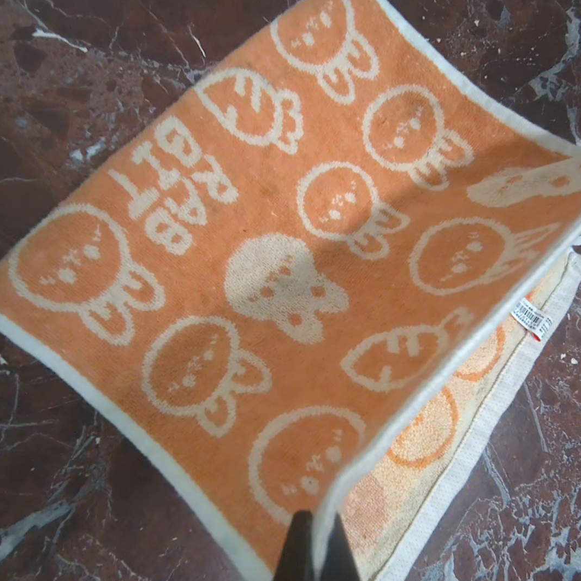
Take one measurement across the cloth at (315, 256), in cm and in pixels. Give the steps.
True size: about 25.5 cm
Edges: (131, 441), (480, 91)
Apparent size = sqrt((480 - 131)^2 + (441 - 91)^2) = 494 px
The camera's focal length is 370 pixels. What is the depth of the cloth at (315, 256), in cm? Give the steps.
Depth = focal length * true size / apparent size = 370 * 25.5 / 494 = 19.1 cm
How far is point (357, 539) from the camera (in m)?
0.195
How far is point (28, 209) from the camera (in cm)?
18.5
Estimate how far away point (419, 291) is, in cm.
17.6
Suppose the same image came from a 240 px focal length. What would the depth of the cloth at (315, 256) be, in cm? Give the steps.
Depth = focal length * true size / apparent size = 240 * 25.5 / 494 = 12.4 cm
